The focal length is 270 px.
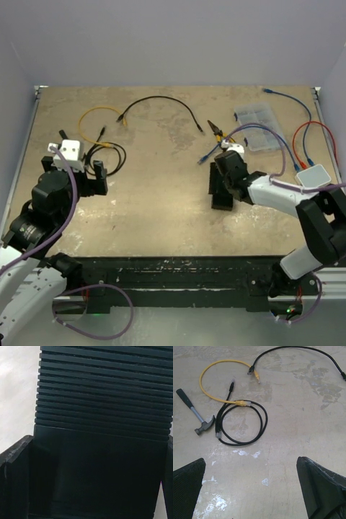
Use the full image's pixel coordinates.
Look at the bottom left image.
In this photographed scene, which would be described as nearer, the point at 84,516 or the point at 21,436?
the point at 84,516

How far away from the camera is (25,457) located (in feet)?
0.433

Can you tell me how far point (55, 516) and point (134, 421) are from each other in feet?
0.214

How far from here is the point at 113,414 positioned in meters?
0.127

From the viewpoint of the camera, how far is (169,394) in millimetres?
122

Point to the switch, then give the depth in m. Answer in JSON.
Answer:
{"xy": [108, 378], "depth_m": 0.122}

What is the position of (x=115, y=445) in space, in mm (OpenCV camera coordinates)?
(15, 6, 131)

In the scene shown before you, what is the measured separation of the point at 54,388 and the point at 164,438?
0.059 metres

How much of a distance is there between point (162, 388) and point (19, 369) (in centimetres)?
8.2

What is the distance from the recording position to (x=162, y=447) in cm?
12.9

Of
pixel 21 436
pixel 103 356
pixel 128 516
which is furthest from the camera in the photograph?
pixel 21 436

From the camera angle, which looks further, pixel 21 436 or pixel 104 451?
pixel 21 436

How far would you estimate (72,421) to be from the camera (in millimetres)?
130

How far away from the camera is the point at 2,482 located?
109 mm

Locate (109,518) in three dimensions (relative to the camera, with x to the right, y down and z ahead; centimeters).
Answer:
(1.2, 4.4, 14.1)

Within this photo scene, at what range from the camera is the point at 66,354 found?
12.2 centimetres

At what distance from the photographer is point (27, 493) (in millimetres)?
140

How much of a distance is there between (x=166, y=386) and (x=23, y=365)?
8.1 cm
